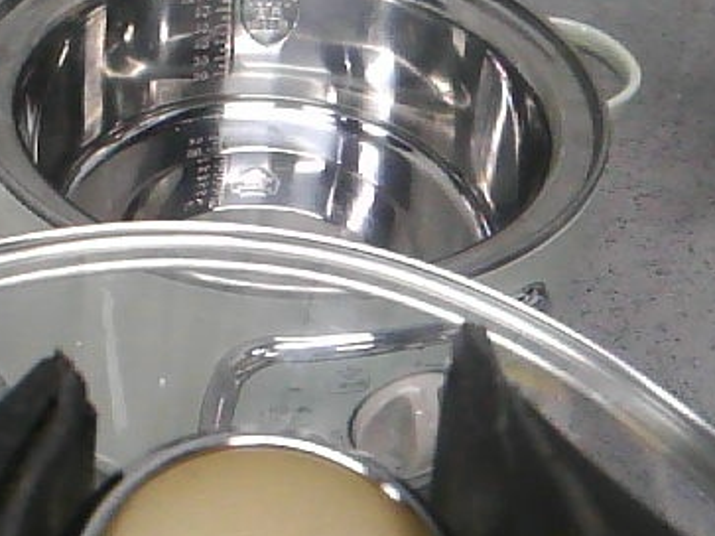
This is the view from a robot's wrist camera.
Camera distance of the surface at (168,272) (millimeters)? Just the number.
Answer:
208
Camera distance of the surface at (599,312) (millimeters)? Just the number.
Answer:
480
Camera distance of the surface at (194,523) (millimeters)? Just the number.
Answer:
98
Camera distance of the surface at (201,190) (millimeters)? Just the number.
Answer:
461
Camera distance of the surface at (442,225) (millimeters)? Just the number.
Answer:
438
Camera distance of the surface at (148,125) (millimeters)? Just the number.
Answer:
440
